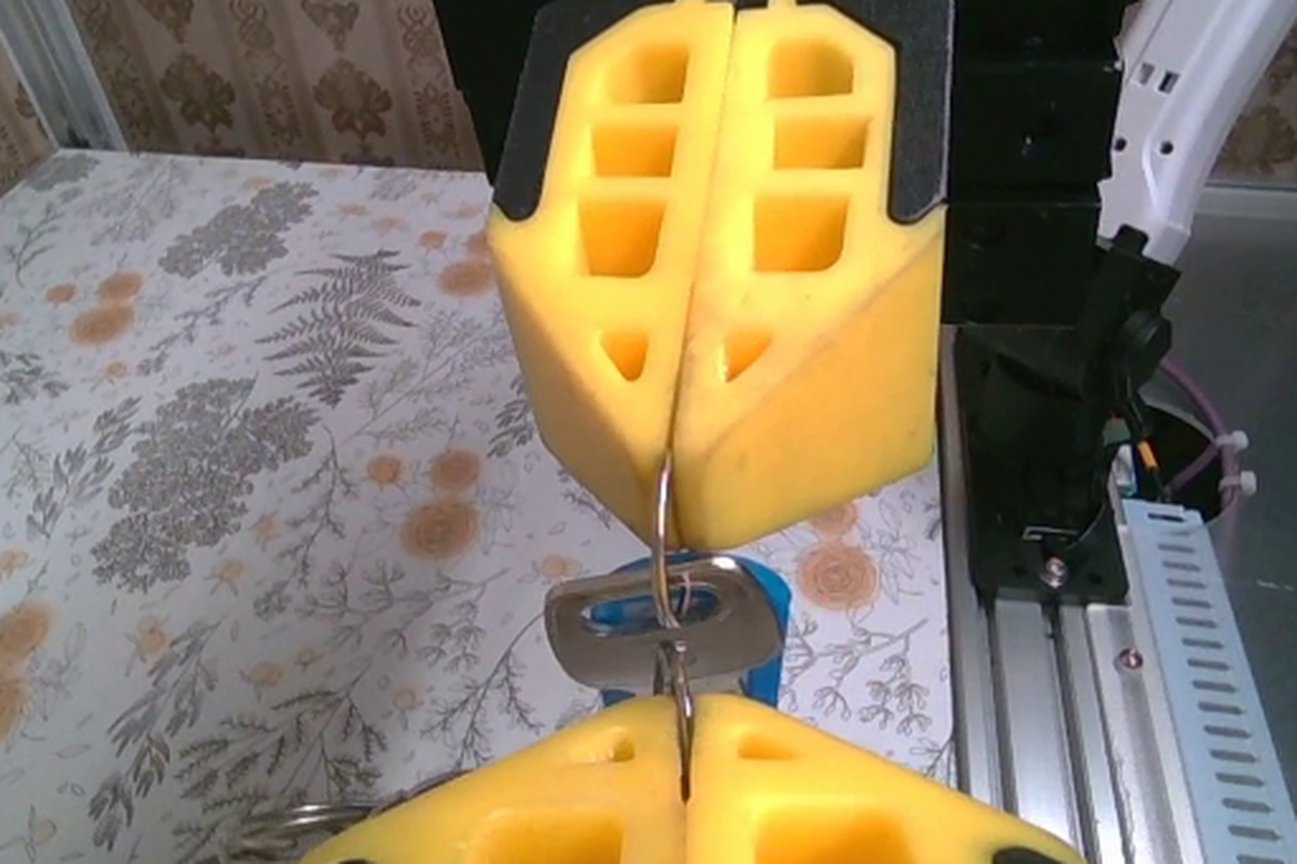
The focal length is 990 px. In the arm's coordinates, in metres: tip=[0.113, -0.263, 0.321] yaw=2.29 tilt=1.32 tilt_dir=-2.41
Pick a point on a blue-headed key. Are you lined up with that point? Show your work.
Blue-headed key: pixel (720, 616)
Going straight down, the gripper lands: below the picture
Offset right in the picture: about 0.004 m
Offset up in the picture: about 0.014 m
Picture right, in the arm's axes = (cos(yaw), sin(yaw)) = (cos(2.29), sin(2.29)) = (-0.659, 0.752)
Picture up, in the arm's axes = (-sin(yaw), cos(yaw)) = (-0.752, -0.659)
Move = offset right * picture right + offset up * picture up = 0.004 * (-0.659, 0.752) + 0.014 * (-0.752, -0.659) = (-0.013, -0.006) m
Target = tip + move = (0.113, -0.263) + (-0.013, -0.006) = (0.100, -0.269) m
Distance to move = sqrt((-0.013)^2 + (-0.006)^2) = 0.014 m
Lined up (within 0.02 m)? 0.014 < 0.02, so yes
